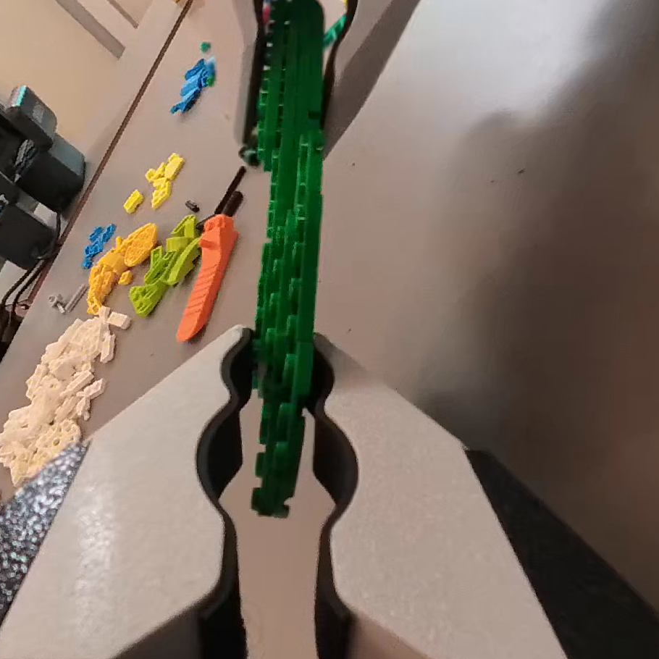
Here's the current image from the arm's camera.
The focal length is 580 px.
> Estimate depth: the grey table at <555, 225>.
7.2 inches
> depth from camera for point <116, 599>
2.6 inches
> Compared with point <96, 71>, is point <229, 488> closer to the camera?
yes
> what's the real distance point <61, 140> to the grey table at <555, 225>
21.7 inches
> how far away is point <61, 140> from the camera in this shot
23.2 inches
